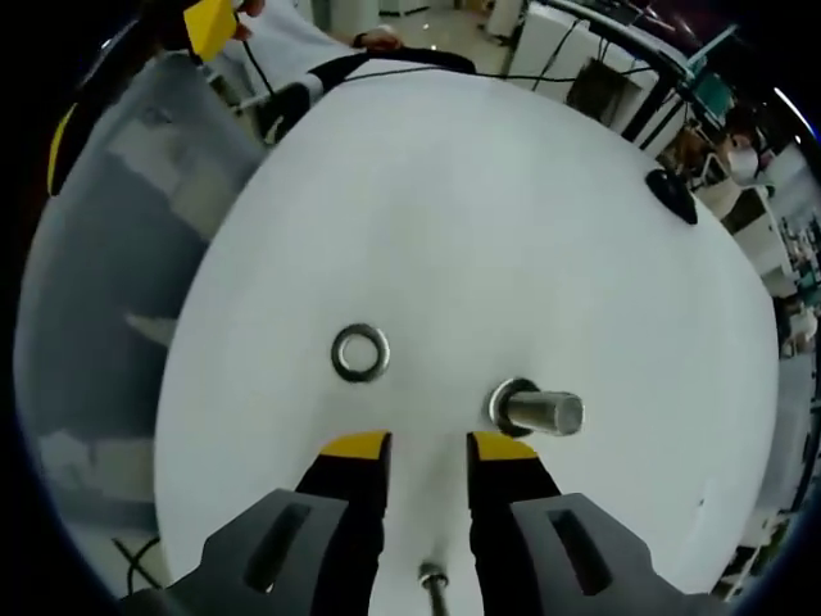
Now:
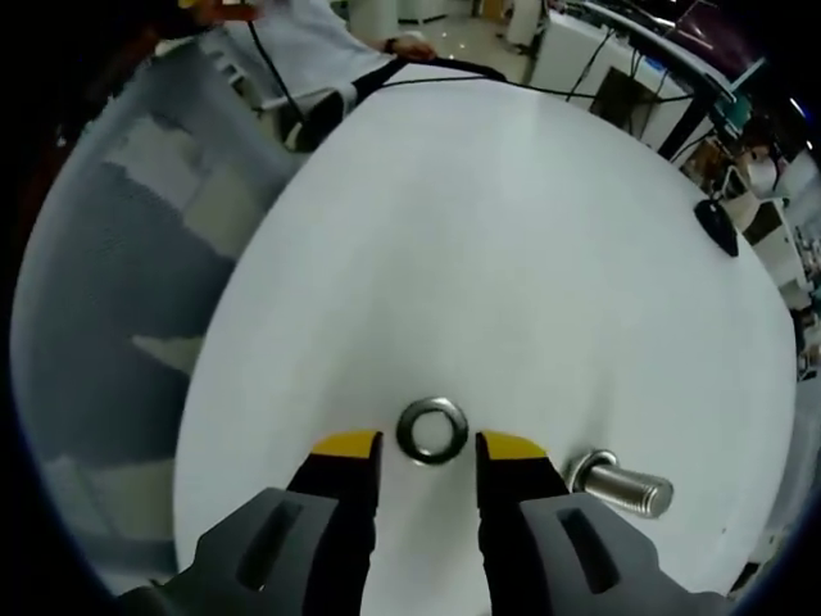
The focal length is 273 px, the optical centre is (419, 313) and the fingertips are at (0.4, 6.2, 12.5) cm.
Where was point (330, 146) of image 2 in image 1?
[296, 138]
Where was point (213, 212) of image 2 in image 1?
[195, 199]
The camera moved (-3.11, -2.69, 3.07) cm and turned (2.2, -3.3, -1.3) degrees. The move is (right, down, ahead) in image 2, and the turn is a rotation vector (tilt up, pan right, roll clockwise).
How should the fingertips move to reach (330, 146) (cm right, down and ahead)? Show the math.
In image 1: (296, 138)
Lens distortion: too large to triangulate
Depth by eye ≈ 18.9 cm
Right of the camera ≈ -7.5 cm
Down from the camera ≈ -14.0 cm
Offset = (right, down, depth) - fingertips = (-7.5, -14.0, 18.9) - (0.4, 6.2, 12.5) = (-7.9, -20.2, 6.4) cm
Is that point where the fingertips would close? no
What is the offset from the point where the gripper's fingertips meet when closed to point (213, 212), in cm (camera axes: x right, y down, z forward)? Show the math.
In image 1: (195, 199)
Lens distortion: too large to triangulate
Depth by eye ≈ 16.2 cm
Right of the camera ≈ -16.6 cm
Down from the camera ≈ -8.1 cm
Offset = (right, down, depth) - fingertips = (-16.6, -8.1, 16.2) - (0.4, 6.2, 12.5) = (-17.0, -14.3, 3.7) cm
Is that point where the fingertips would close? no
